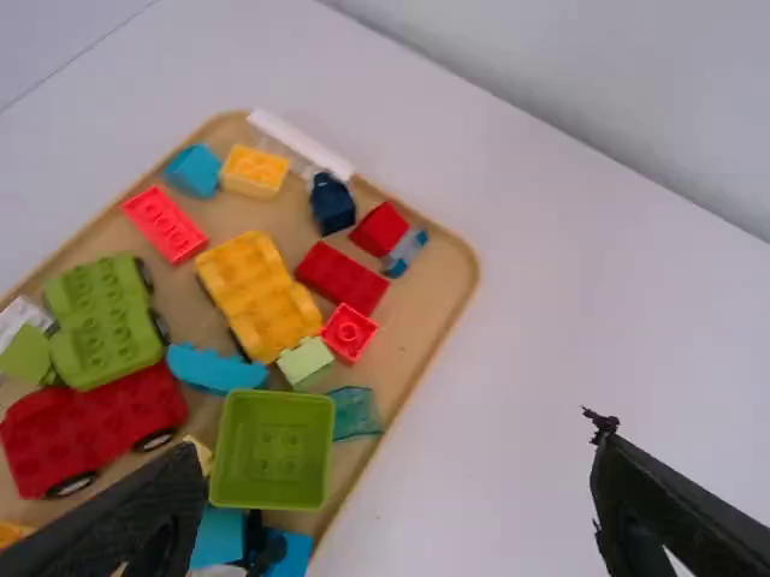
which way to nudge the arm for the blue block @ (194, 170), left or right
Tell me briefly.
The blue block @ (194, 170) is positioned to the gripper's left.
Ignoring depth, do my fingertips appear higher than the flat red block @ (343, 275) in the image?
No.
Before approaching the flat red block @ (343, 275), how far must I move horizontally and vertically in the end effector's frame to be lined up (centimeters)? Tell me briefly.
Go 4 centimeters left and 7 centimeters down.
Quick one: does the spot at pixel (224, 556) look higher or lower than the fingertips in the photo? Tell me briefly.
In the photo, the spot at pixel (224, 556) appears lower than the fingertips.
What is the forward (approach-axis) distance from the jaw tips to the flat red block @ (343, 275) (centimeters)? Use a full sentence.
Only counting the approach direction, the flat red block @ (343, 275) is forward of the fingertip plane by 25 centimeters.
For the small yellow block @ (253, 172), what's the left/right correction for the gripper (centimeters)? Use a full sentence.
I need to move sideways to line up with the small yellow block @ (253, 172), and the move is 11 centimeters left.
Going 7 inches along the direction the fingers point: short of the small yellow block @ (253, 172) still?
yes
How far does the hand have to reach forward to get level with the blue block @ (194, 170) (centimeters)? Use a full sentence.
The forward offset of the blue block @ (194, 170) from the gripper's fingertips along the tool axis is 30 centimeters.
